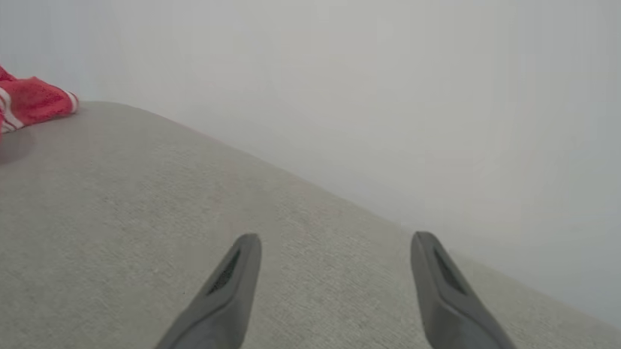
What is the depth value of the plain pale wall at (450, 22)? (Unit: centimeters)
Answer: Approx. 38.2 cm.
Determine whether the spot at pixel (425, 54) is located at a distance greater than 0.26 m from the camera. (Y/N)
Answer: Y.
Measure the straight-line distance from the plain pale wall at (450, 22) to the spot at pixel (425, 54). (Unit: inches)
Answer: Approx. 1.6 in.
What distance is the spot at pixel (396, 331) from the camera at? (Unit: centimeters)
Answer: Approx. 23.4 cm.
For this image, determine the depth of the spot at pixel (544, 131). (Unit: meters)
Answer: Approx. 0.373 m.
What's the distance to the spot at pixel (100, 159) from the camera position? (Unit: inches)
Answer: Approx. 15.4 in.
